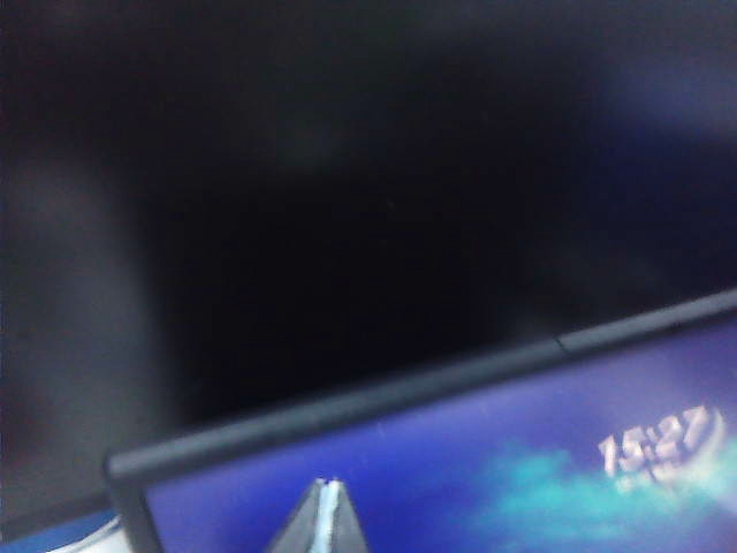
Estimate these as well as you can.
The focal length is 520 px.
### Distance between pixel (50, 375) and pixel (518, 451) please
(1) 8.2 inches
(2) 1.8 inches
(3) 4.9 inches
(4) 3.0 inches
1

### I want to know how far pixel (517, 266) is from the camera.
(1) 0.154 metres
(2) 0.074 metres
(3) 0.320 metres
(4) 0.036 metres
3

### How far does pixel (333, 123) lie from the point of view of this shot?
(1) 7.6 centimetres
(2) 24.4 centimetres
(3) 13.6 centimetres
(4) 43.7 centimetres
2

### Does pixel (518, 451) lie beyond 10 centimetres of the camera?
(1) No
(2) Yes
2

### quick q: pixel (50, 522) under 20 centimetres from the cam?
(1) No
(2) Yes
1

